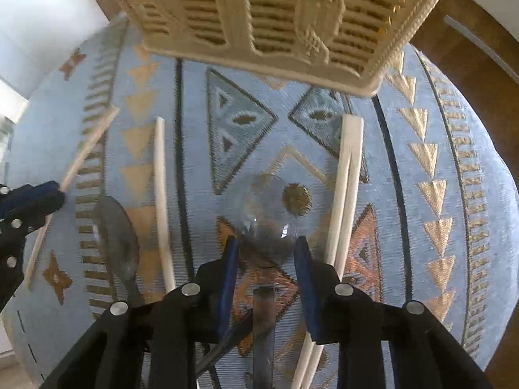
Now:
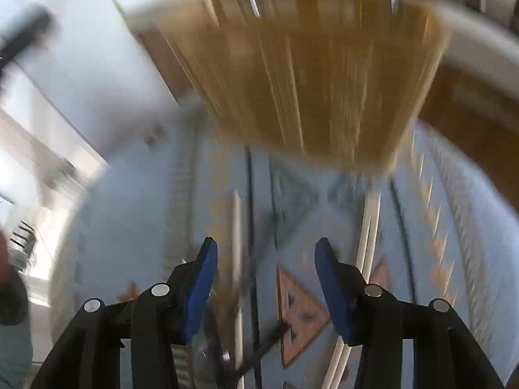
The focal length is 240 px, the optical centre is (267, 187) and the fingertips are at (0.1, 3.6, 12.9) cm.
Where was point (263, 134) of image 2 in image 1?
[198, 38]
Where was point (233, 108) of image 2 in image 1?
[159, 6]
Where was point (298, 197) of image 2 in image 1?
[246, 121]
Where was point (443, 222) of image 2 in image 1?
[442, 164]
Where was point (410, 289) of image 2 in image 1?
[403, 247]
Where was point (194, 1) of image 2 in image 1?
out of view
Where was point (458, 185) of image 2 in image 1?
[458, 121]
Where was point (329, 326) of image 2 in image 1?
[297, 303]
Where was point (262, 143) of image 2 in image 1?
[198, 49]
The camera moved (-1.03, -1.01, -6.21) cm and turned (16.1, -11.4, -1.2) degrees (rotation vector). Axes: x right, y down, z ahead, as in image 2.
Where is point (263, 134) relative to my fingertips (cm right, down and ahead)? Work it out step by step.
Same point in image 1: (198, 38)
Lens distortion: too large to triangulate
Estimated depth ≈ 20.5 cm
Right of the camera = (x − centre x) × depth / focal length = (263 − 267) × 20.5 / 240 = -0.3 cm
Down from the camera = (y − centre y) × depth / focal length = (134 − 187) × 20.5 / 240 = -4.5 cm
From the fingertips = (right, down, depth) − fingertips = (-0.3, -4.5, 20.5) − (0.1, 3.6, 12.9) = (-0.4, -8.1, 7.6) cm
Is that point where the fingertips would close? no
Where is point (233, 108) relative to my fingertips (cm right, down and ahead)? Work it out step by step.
Same point in image 1: (159, 6)
Lens distortion: too large to triangulate
Estimated depth ≈ 18.6 cm
Right of the camera ≈ -2.8 cm
Down from the camera ≈ -6.4 cm
From the fingertips = (right, down, depth) − fingertips = (-2.8, -6.4, 18.6) − (0.1, 3.6, 12.9) = (-2.9, -10.0, 5.7) cm
Is that point where the fingertips would close? no
